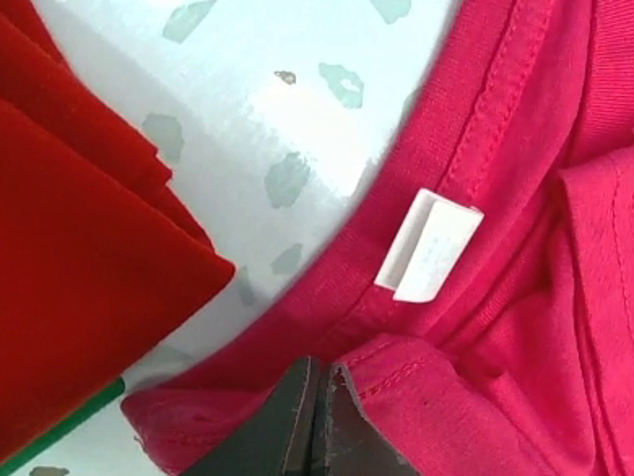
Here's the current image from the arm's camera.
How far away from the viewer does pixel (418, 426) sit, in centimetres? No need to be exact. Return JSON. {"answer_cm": 17}
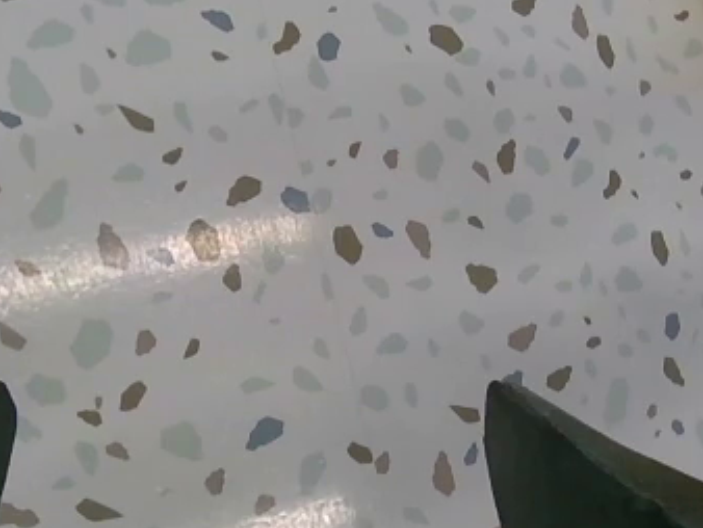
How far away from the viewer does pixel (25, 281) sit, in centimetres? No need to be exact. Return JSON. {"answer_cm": 32}
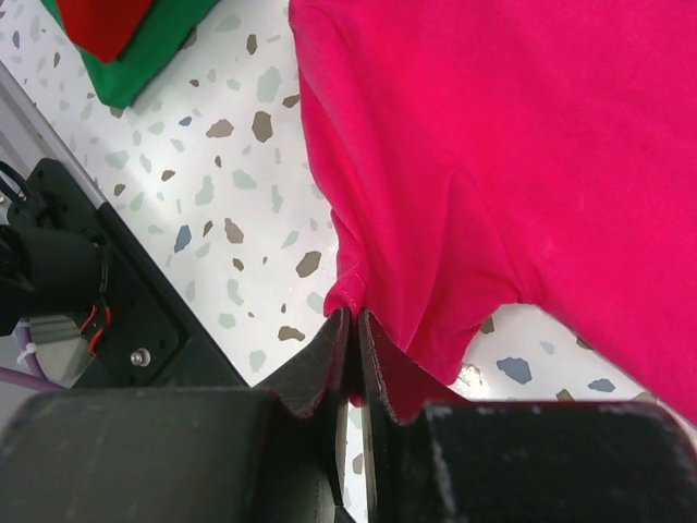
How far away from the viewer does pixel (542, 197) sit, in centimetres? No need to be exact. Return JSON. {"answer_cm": 22}
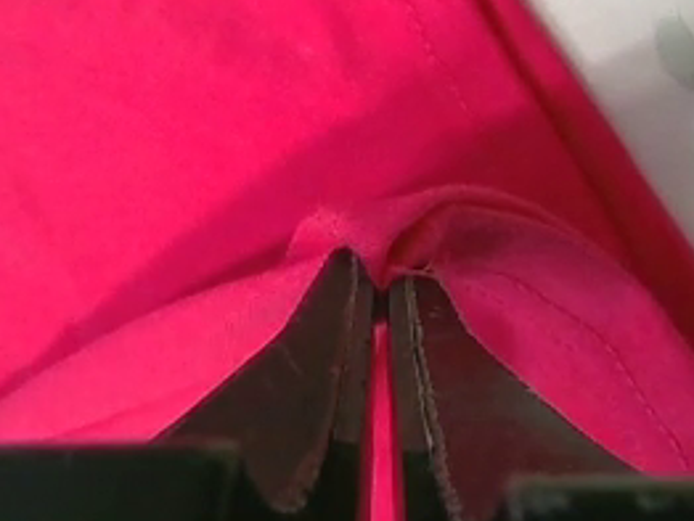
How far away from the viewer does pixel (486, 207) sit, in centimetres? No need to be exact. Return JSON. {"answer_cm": 18}
